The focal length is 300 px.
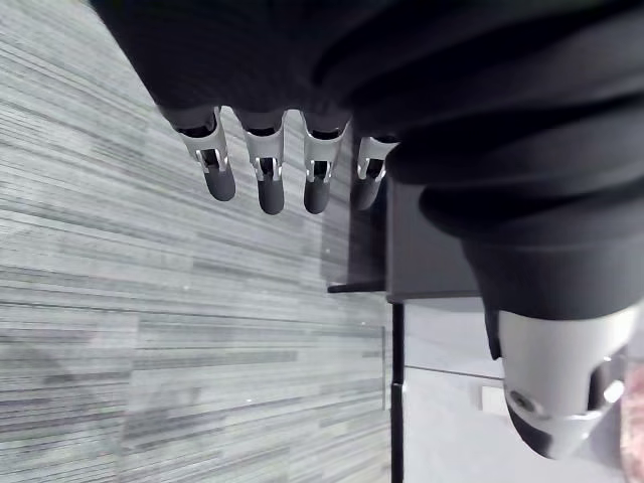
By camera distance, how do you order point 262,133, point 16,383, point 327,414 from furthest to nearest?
point 327,414 > point 16,383 > point 262,133

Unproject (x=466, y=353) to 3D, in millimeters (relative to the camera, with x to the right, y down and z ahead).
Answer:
(493, 369, 1105)

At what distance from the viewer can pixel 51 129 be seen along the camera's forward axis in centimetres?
50.5

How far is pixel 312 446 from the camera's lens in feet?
2.66

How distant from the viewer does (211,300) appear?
0.66m

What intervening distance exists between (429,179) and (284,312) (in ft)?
2.44

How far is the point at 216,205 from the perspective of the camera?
695 millimetres

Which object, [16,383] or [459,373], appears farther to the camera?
[459,373]

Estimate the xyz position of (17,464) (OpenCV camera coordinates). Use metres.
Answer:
(-0.447, 0.305, 0.426)

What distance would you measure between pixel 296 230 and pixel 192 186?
29.1cm

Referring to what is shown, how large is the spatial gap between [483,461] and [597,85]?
4.248 ft

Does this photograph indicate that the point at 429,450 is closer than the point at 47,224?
No

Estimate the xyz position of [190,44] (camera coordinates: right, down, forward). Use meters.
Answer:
(-0.030, -0.044, 0.066)

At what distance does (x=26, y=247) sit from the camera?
1.530 ft

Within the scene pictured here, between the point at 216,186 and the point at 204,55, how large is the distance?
10.9cm

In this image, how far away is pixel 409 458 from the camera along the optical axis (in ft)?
3.90

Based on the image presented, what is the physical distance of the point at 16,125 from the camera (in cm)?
47.3

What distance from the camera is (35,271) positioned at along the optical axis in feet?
1.54

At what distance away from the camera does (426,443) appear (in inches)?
45.34

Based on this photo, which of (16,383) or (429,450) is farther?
(429,450)

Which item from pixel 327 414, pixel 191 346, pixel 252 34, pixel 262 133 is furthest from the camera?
pixel 327 414

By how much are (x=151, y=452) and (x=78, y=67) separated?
2.282 feet

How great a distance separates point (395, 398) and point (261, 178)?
3.692 ft
